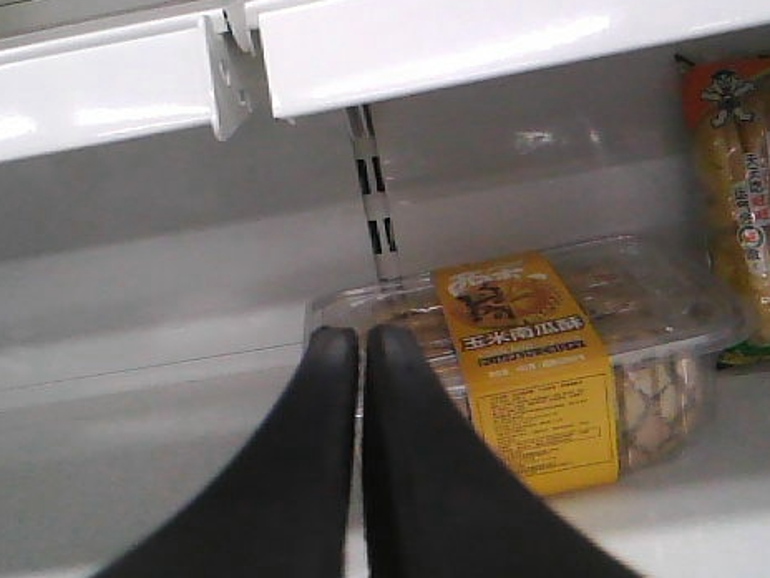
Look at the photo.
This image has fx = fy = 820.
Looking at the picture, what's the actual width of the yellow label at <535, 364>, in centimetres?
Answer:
7.3 centimetres
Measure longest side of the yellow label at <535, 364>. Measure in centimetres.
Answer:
15.1 centimetres end to end.
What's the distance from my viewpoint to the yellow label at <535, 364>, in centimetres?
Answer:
Roughly 42.7 centimetres.
